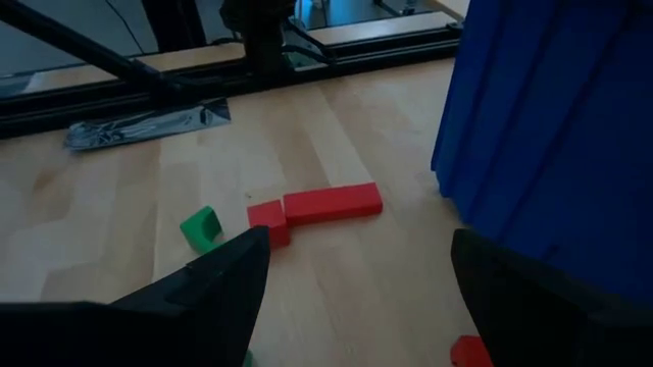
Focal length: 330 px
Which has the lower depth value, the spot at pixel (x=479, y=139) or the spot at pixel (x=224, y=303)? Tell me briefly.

The spot at pixel (x=224, y=303) is closest.

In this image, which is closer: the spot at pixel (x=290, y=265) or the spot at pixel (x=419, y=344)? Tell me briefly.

The spot at pixel (x=419, y=344) is closer.

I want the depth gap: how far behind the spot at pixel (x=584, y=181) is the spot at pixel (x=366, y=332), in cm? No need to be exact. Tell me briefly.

The gap is 7 centimetres.

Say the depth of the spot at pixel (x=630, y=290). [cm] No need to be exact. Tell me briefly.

15 centimetres from the camera.

